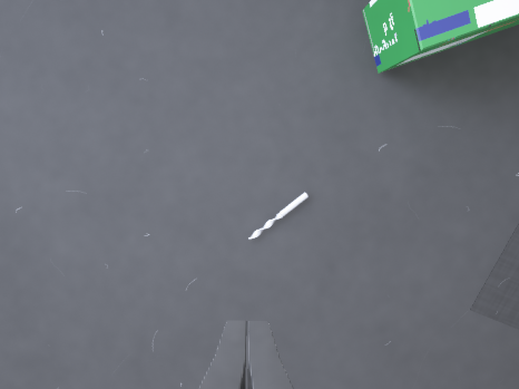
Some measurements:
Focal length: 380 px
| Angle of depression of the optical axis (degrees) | 82 |
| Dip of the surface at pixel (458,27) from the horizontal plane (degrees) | 0 |
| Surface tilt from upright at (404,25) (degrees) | 0 |
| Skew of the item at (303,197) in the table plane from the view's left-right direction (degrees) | 39 |
